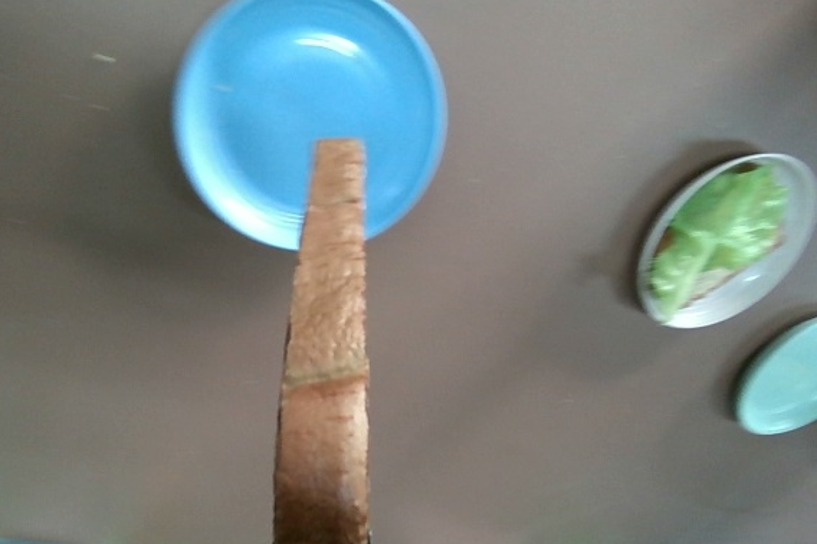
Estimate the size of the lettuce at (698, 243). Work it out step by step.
True size ≈ 15.8 cm
Opposite edges: (648, 277), (784, 187)
Size in the image = √((784 − 648)² + (277 − 187)²) = 163 px
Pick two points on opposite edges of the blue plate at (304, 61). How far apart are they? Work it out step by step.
True size ≈ 20.0 cm
Opposite edges: (174, 132), (443, 90)
Size in the image = √((443 − 174)² + (132 − 90)²) = 272 px
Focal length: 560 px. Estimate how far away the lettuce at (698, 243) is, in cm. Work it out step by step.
Distance from the camera = focal length × true size / size in the image = 560 × 15.8 / 163 = 54.3 cm
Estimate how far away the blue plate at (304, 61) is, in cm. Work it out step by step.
Distance from the camera = focal length × true size / size in the image = 560 × 20.0 / 272 = 41.2 cm
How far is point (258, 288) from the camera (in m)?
0.51
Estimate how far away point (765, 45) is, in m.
0.50
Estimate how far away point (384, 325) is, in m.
0.56
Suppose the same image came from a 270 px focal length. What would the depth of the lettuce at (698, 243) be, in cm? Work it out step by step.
Distance from the camera = focal length × true size / size in the image = 270 × 15.8 / 163 = 26.2 cm
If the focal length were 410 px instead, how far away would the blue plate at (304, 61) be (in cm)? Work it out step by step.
Distance from the camera = focal length × true size / size in the image = 410 × 20.0 / 272 = 30.1 cm
